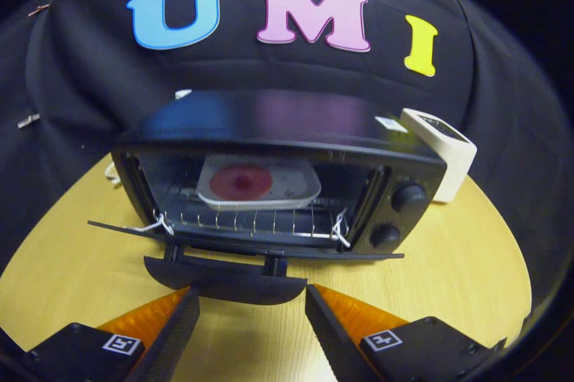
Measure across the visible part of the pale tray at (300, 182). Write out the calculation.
Actual size ≈ 15.7 cm
Opposite edges: (196, 183), (320, 183)
Apparent size = 320 - 196 = 124 px
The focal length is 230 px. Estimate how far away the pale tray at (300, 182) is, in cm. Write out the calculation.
Distance from the camera = focal length · actual size / apparent size = 230 · 15.7 / 124 = 29.1 cm
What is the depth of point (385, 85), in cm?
61.5
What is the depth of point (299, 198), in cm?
25.9
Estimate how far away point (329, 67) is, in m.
0.595
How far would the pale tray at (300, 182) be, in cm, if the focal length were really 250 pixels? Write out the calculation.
Distance from the camera = focal length · actual size / apparent size = 250 · 15.7 / 124 = 31.7 cm
